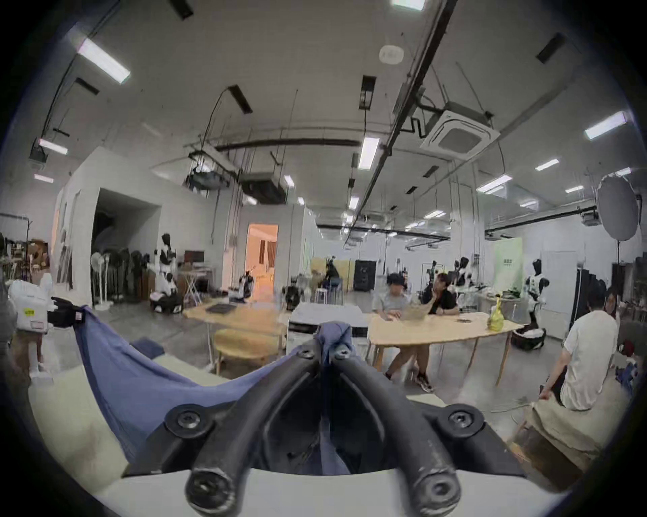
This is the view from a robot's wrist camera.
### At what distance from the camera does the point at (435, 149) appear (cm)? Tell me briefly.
From where the picture was taken, the point at (435, 149) is about 250 centimetres away.

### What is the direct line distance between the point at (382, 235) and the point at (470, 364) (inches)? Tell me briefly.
The distance of the point at (382, 235) from the point at (470, 364) is about 241 inches.

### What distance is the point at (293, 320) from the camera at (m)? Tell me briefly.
The distance between the lens and the point at (293, 320) is 1.32 metres.

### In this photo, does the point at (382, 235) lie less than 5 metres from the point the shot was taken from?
no

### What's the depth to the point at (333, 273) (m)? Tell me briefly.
The distance between the lens and the point at (333, 273) is 6.15 metres.

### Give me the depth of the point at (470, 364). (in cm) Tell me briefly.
In this image, the depth of the point at (470, 364) is roughly 178 centimetres.

